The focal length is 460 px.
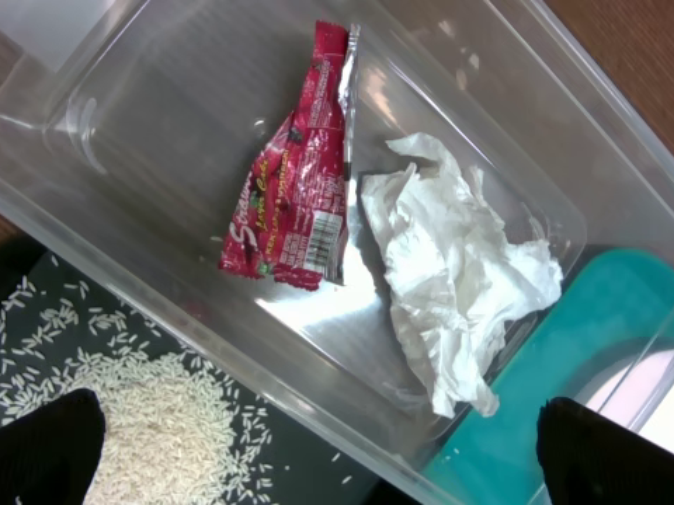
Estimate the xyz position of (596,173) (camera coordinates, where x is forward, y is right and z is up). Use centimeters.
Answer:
(24.7, 13.9, 4.3)

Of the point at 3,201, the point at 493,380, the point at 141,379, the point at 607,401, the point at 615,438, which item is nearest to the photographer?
the point at 615,438

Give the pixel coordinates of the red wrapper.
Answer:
(291,197)

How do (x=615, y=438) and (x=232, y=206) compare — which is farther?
(x=232, y=206)

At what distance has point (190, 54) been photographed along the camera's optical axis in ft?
0.808

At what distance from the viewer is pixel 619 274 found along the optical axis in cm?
33.0

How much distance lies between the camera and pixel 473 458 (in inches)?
12.63

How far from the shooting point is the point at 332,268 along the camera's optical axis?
25.4 cm

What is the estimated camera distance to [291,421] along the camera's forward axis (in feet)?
0.929

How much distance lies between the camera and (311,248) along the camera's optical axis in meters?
0.252

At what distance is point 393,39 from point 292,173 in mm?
102

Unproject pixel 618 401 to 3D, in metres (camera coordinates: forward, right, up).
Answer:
(0.223, 0.137, -0.073)

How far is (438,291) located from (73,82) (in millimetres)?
224

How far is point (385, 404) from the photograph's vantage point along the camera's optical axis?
29.9 cm

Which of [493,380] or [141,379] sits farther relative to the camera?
[493,380]

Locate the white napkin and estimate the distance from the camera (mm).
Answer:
(455, 286), 260 mm

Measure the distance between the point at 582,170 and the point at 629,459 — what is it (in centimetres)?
22.1

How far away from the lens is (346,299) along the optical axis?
0.283 meters

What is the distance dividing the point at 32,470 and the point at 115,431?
0.211 m
